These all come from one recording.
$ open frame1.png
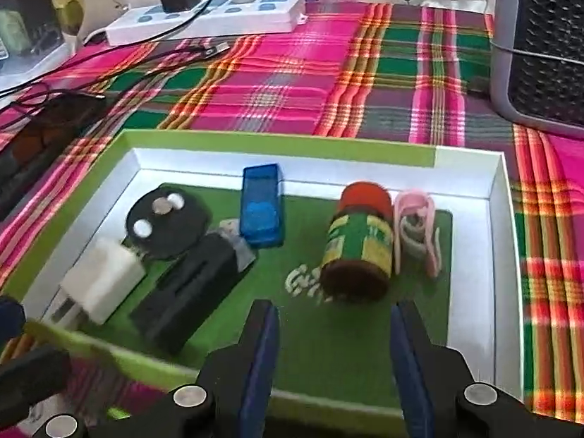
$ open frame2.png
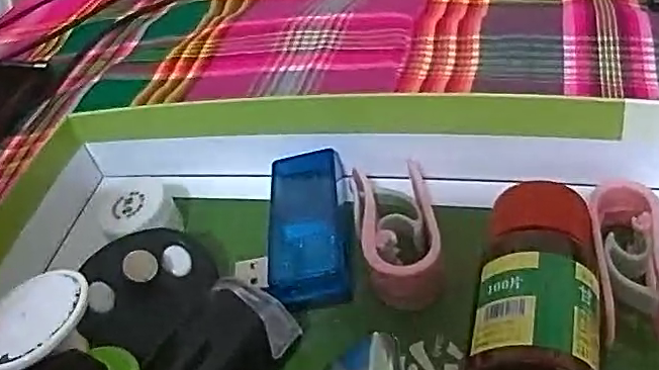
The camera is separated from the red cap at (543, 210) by 149 millimetres.
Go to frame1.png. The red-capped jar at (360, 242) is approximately 32 millimetres in width.
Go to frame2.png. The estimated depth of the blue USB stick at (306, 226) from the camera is 182 millimetres.
